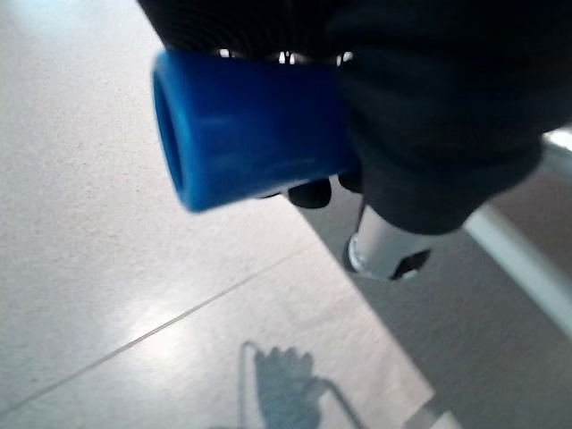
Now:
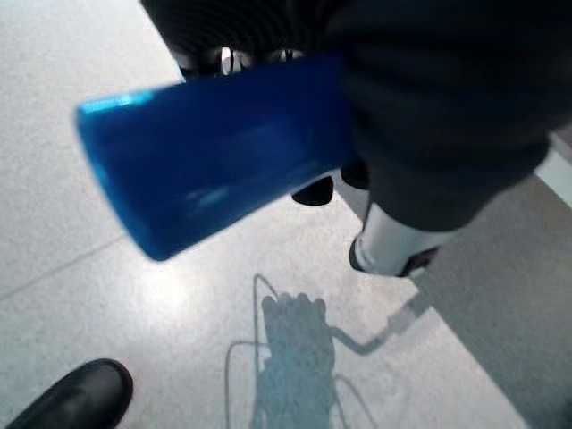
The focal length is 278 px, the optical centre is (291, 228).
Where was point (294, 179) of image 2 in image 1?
on the gripper
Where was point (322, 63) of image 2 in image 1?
on the gripper
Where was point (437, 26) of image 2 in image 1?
on the gripper
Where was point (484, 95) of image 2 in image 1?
on the gripper
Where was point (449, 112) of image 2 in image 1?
on the gripper
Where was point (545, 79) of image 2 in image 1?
on the gripper
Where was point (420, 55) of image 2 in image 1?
on the gripper
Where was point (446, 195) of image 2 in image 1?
on the gripper
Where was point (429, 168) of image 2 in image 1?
on the gripper
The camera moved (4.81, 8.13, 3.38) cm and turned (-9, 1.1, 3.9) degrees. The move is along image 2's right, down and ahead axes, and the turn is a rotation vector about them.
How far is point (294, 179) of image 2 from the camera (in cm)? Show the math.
Same point in image 1: it moves with the camera, so can't triangulate
Depth ≈ 5.0 cm
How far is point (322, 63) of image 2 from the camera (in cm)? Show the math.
Same point in image 1: it moves with the camera, so can't triangulate
Depth ≈ 4.9 cm
